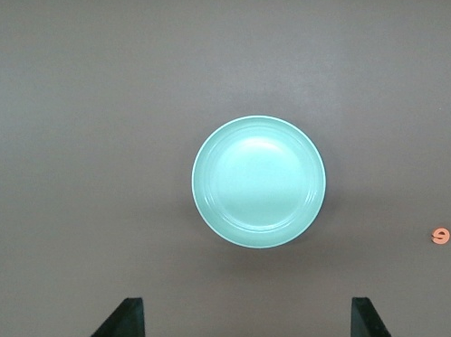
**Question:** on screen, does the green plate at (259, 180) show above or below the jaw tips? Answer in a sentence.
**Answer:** The green plate at (259, 180) appears above the jaw tips in the image.

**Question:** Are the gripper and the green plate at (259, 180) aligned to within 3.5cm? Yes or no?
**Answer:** yes

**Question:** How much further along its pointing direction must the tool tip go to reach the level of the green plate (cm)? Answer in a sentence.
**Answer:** The green plate is 37.2cm ahead.

